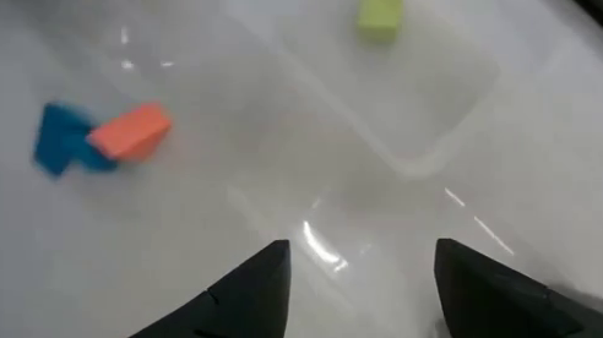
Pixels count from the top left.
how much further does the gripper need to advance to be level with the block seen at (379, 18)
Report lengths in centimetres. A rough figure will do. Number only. 22
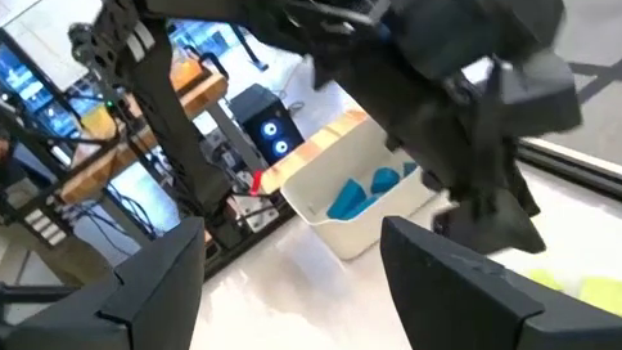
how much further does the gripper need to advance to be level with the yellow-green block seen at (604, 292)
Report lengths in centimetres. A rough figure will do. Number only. 18
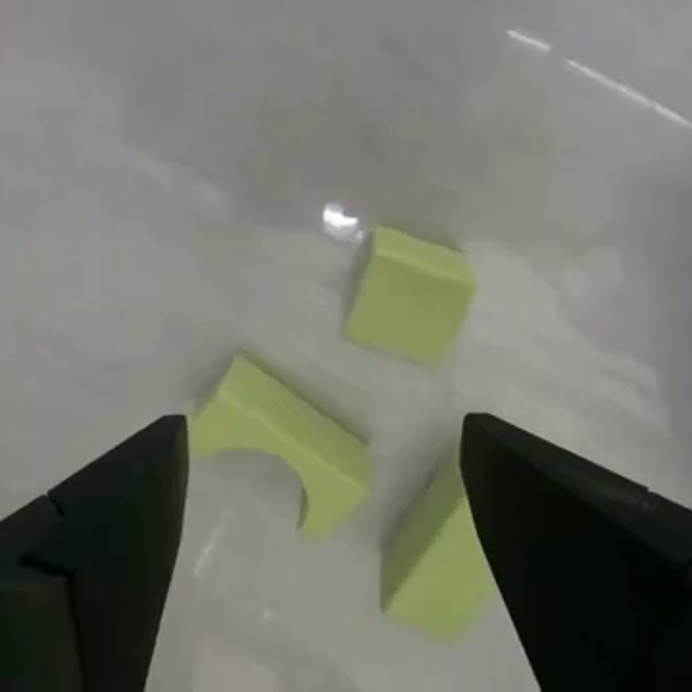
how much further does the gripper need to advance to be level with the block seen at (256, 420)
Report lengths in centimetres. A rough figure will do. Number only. 8
